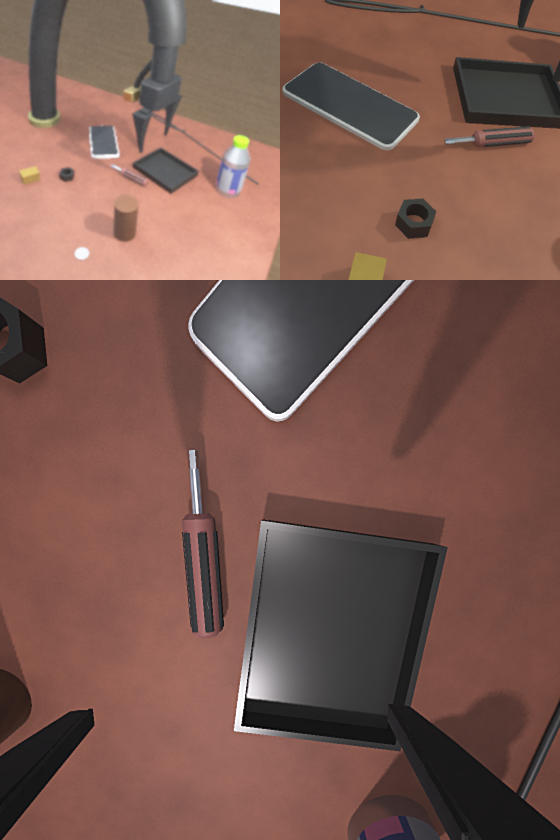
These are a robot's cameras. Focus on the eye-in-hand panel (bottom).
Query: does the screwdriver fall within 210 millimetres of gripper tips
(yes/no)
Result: yes
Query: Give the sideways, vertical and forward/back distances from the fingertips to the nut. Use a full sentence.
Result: The end effector reaches the nut with its fingertips after moving 113 millimetres to the left, 140 millimetres up and 85 millimetres forward.
